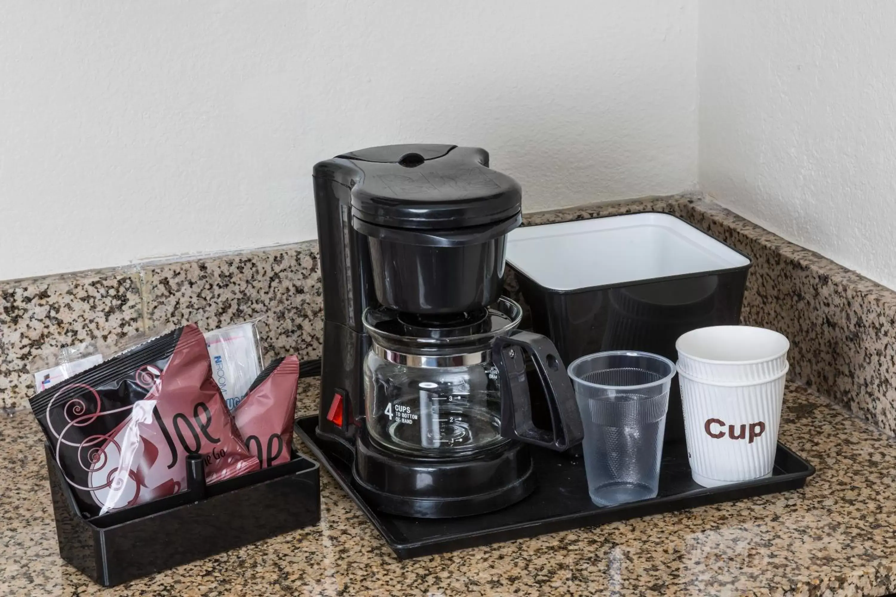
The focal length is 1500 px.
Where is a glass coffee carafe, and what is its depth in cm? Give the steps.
Pixel: (452, 384)
Endpoints: (366, 368), (573, 405)
Span in pixels = √((573 - 366)² + (405 - 368)²) = 210 px
Physical span ≈ 14.4 cm
Distance from the camera = focal length · physical span / span in pixels = 1500 · 14.4 / 210 = 102.9 cm
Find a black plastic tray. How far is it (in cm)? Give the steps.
Pixel: (554, 498)
Endpoints: (364, 512), (805, 483)
Span in pixels = √((805 - 364)² + (512 - 483)²) = 442 px
Physical span ≈ 29.8 cm
Distance from the camera = focal length · physical span / span in pixels = 1500 · 29.8 / 442 = 101.1 cm
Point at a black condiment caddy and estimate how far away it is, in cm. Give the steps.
Pixel: (185, 519)
Endpoints: (61, 543), (319, 495)
Span in pixels = √((319 - 61)² + (543 - 495)²) = 262 px
Physical span ≈ 16.8 cm
Distance from the camera = focal length · physical span / span in pixels = 1500 · 16.8 / 262 = 96.2 cm
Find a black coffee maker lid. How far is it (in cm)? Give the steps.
Pixel: (426, 187)
Endpoints: (314, 175), (521, 196)
Span in pixels = √((521 - 314)² + (196 - 175)²) = 208 px
Physical span ≈ 13.3 cm
Distance from the camera = focal length · physical span / span in pixels = 1500 · 13.3 / 208 = 95.9 cm
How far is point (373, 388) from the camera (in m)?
1.042
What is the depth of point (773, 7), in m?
1.193
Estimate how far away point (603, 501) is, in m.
1.010
